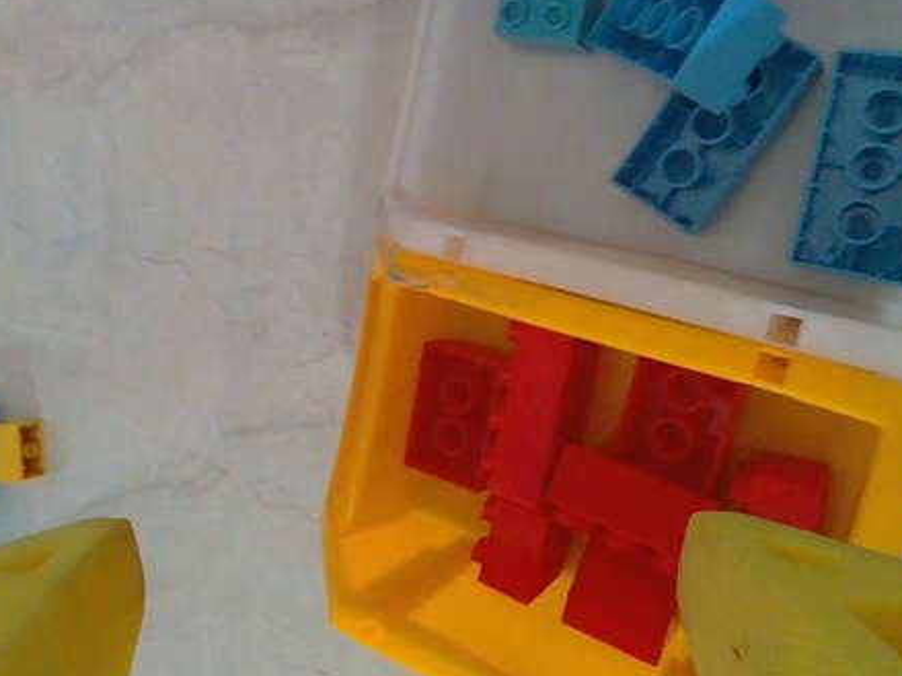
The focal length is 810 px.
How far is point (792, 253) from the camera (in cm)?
23.7
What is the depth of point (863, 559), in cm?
7.6
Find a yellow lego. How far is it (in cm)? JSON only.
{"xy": [9, 444], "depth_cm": 44.2}
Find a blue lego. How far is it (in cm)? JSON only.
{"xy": [890, 116], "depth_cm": 22.6}
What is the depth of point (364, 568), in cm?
26.5
